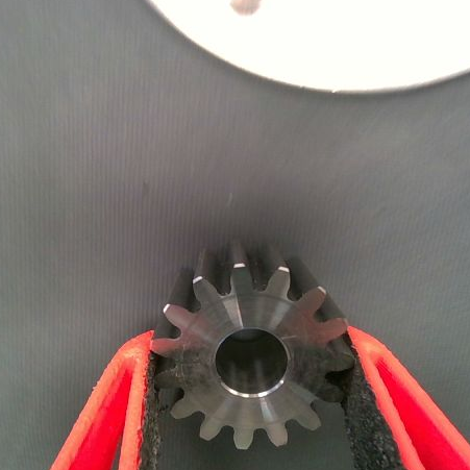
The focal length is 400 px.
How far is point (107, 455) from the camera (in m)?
0.07
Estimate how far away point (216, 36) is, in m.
0.09
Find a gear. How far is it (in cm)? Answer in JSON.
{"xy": [251, 354], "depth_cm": 8.7}
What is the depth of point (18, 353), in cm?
11.7
